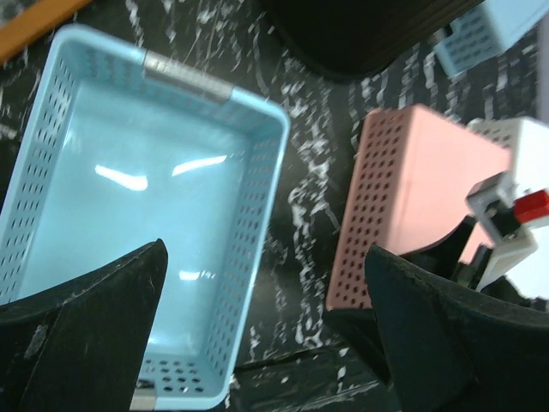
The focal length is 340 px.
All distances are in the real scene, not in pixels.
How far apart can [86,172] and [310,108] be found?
0.276 metres

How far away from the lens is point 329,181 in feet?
1.489

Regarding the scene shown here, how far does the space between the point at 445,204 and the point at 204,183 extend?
0.301 meters

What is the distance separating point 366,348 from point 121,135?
314 millimetres

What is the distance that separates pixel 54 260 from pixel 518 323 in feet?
1.223

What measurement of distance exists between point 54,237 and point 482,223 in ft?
1.221

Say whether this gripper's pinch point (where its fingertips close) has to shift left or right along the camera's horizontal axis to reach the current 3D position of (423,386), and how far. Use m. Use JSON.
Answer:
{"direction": "right", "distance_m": 0.045}

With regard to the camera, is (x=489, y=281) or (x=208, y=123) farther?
(x=208, y=123)

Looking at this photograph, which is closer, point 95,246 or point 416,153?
point 95,246

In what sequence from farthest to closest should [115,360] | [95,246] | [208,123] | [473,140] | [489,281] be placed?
[473,140] → [208,123] → [95,246] → [489,281] → [115,360]

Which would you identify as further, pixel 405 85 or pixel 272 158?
pixel 405 85

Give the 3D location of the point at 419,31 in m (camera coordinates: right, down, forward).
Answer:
(0.159, -0.186, 0.348)

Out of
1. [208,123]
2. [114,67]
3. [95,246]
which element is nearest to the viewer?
[114,67]

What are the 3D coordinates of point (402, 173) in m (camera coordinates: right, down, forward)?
(0.158, -0.041, 0.394)

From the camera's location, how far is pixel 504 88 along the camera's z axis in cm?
59.3

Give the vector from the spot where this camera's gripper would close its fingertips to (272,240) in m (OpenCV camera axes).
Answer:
(0.007, 0.022, 0.273)

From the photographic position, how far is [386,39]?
14.32 inches

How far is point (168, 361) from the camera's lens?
354 millimetres

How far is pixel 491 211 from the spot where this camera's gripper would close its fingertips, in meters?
0.168

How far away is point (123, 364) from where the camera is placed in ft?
0.350

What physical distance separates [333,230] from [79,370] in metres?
0.399

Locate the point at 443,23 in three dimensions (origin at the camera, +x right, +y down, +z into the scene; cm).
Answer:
(18.2, -19.1, 34.4)

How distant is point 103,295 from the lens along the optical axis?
9.4cm

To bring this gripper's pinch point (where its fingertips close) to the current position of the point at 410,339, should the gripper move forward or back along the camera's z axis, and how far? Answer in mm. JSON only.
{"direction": "back", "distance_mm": 48}

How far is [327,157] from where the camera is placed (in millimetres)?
451

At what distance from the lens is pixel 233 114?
1.131 feet

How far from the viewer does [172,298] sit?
1.227 feet
